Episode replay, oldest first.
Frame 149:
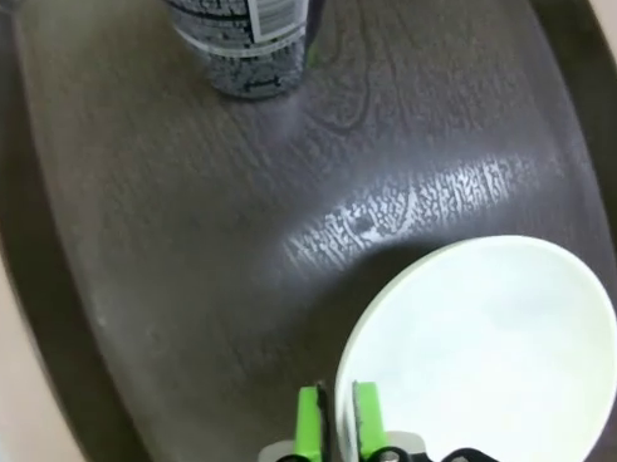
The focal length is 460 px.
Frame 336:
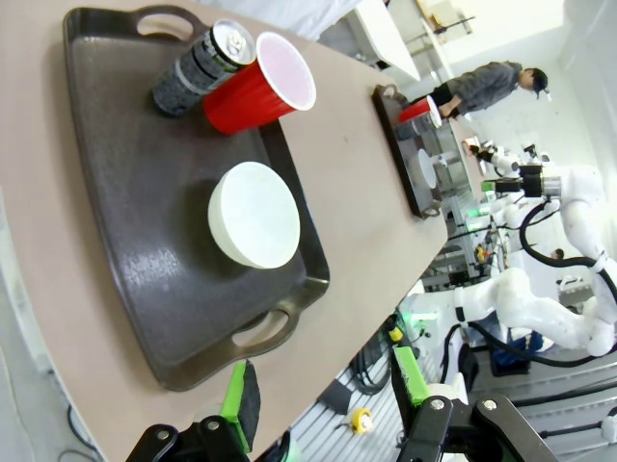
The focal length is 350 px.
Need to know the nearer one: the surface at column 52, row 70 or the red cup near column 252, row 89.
The surface at column 52, row 70.
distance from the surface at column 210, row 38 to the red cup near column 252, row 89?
8.5 cm.
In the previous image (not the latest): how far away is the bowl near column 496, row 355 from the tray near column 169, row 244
13.8 cm.
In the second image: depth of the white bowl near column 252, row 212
34.9 cm.
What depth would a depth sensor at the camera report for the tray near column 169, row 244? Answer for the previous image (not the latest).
17.8 cm.
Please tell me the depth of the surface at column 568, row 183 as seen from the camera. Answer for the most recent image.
65.8 cm.
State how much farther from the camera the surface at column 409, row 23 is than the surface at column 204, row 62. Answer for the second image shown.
283.3 cm.
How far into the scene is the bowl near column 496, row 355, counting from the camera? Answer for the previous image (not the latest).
16.6 cm.
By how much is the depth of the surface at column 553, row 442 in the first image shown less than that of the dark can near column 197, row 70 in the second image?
12.6 cm.
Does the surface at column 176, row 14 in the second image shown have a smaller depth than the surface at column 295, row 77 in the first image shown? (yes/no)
No.
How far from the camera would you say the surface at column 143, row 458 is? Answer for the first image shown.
17.4 cm.
